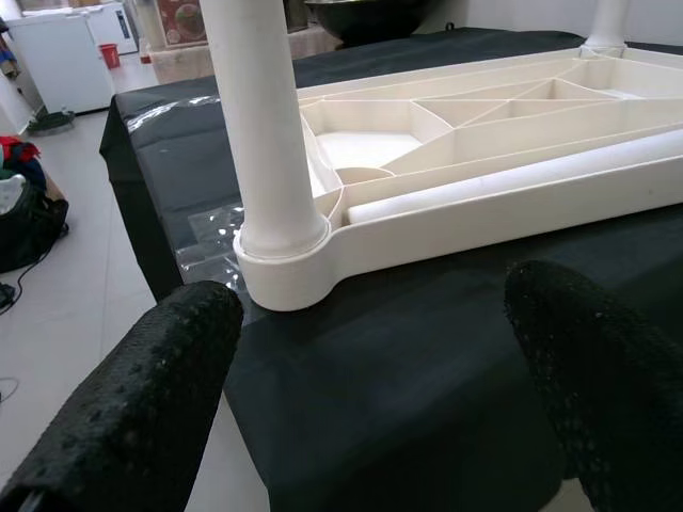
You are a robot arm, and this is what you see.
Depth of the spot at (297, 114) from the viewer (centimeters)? 18.8 centimeters.
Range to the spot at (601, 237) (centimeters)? 25.8 centimeters.
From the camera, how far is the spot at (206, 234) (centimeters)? 31.8 centimeters.
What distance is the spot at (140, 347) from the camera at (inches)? 2.7 inches.
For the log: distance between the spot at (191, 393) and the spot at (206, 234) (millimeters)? 260 millimeters.
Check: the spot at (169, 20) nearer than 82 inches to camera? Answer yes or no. Yes.
